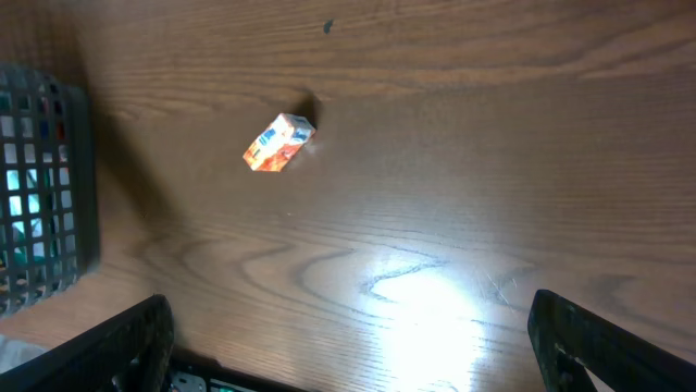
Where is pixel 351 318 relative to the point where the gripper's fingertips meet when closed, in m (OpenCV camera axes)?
(0.009, 0.119, 0.343)

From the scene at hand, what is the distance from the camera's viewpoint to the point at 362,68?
397 millimetres

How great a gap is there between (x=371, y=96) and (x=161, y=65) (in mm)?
329

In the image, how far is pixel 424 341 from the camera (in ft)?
1.326

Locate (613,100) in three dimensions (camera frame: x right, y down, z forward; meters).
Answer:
(0.240, -0.083, 0.311)

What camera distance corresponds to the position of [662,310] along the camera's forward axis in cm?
31.4

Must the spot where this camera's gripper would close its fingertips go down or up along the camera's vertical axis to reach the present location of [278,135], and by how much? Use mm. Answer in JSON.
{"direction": "up", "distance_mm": 100}

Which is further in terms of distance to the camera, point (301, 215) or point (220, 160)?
point (220, 160)

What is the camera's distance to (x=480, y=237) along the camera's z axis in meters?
0.368

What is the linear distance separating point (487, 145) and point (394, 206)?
0.385 ft

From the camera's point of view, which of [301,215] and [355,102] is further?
[301,215]

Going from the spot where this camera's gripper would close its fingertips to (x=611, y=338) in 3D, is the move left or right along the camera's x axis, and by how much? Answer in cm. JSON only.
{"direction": "right", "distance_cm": 5.1}

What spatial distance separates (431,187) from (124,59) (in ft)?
1.655

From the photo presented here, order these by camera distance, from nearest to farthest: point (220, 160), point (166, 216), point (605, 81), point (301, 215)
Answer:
point (605, 81) → point (301, 215) → point (220, 160) → point (166, 216)

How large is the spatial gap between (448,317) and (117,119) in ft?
1.868

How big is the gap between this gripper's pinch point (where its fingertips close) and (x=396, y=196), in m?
0.311

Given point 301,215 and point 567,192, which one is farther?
point 301,215

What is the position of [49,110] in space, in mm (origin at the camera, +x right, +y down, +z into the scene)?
(-443, -126, 524)

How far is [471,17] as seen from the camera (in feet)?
1.141

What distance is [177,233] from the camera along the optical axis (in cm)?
53.7

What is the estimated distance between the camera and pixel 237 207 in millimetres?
487

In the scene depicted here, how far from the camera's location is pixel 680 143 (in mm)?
297

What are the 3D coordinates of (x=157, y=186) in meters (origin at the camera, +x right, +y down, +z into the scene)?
(-0.290, -0.012, 0.543)

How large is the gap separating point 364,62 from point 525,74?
166 mm

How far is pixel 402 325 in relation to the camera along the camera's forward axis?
412mm

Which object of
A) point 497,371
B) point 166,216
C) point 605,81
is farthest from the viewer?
point 166,216

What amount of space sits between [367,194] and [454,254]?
0.117m
